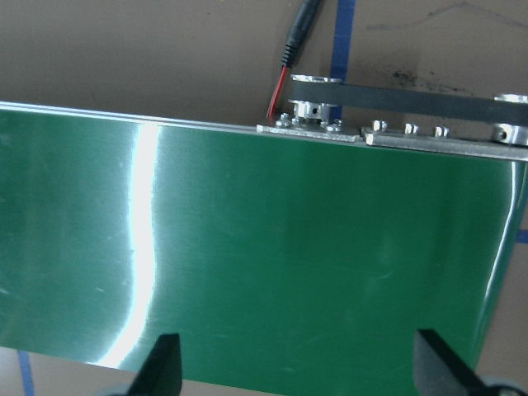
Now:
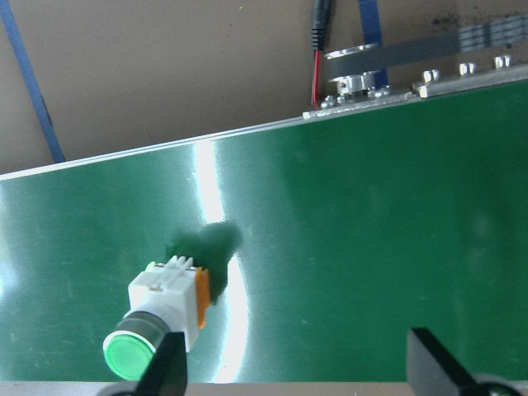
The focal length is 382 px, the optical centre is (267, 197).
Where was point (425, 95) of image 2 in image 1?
[370, 142]
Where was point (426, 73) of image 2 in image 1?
[376, 123]
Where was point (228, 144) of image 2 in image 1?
[175, 134]
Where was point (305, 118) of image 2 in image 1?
[258, 130]
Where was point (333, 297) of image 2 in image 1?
[240, 306]
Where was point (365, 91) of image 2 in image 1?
[319, 121]
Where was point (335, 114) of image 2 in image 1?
[286, 135]
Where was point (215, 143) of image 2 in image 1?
[163, 129]
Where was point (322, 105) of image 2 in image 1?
[277, 123]
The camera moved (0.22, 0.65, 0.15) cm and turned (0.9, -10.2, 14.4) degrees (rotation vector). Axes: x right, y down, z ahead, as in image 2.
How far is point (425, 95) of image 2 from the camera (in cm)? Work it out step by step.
In image 1: (370, 142)
Lens distortion: small
Without the rotation = (370, 142) rotated by (-0.9, 10.2, -14.4) degrees = (429, 111)
Parallax in y = 111 - 95 = 16 px
Pixels from centre = 111 - 197 = -86 px
Depth = (focal length * move down - pixels from centre * move ahead) / parallax = (382 * 0.65 - (-86) * 0.15) / 16 = (248.3 - (-12.9)) / 16 = 261.2 / 16 = 16.3 cm
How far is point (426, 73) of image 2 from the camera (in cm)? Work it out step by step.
In image 1: (376, 123)
Lens distortion: small
Without the rotation = (376, 123) rotated by (-0.9, 10.2, -14.4) degrees = (430, 89)
Parallax in y = 89 - 73 = 16 px
Pixels from centre = 89 - 197 = -108 px
Depth = (focal length * move down - pixels from centre * move ahead) / parallax = (382 * 0.65 - (-108) * 0.15) / 16 = (248.3 - (-16.2)) / 16 = 264.5 / 16 = 16.5 cm
